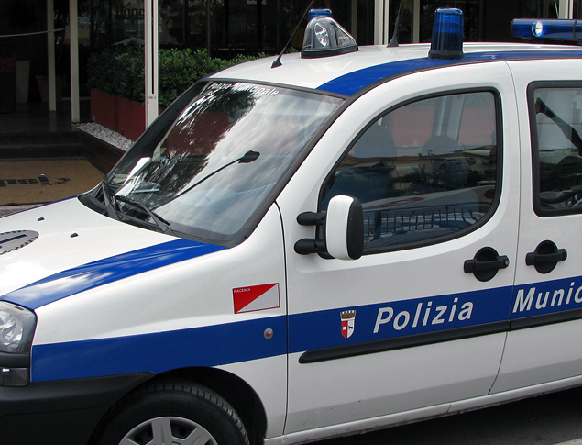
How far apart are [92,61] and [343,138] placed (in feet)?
44.8

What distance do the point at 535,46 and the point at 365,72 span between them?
1.57 metres

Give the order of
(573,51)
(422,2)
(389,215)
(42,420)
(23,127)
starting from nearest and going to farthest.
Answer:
(42,420), (389,215), (573,51), (23,127), (422,2)

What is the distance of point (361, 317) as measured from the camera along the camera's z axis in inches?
156

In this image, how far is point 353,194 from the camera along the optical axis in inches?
157

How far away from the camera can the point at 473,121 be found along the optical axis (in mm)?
4310

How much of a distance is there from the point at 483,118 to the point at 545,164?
1.38 ft

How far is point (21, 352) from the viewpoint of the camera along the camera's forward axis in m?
3.40

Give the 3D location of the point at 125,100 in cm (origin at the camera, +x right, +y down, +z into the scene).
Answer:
(-258, -190, 1422)

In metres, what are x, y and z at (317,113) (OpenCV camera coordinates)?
(0.12, -0.50, 4.11)

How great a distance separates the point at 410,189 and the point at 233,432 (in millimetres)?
1353

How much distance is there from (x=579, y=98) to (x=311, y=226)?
174 cm

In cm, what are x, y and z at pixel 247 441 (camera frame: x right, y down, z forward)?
(-18, 92, 379)

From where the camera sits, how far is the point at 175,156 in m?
4.55

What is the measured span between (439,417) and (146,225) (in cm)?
202

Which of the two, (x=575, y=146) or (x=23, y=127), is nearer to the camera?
(x=575, y=146)

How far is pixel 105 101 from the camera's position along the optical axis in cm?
1555

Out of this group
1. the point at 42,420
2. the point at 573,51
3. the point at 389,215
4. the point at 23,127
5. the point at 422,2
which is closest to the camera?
the point at 42,420

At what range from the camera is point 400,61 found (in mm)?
4414

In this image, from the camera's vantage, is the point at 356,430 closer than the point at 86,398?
No

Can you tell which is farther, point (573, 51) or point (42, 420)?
point (573, 51)

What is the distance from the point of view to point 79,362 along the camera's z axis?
3.44 metres

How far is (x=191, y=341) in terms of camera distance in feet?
11.9
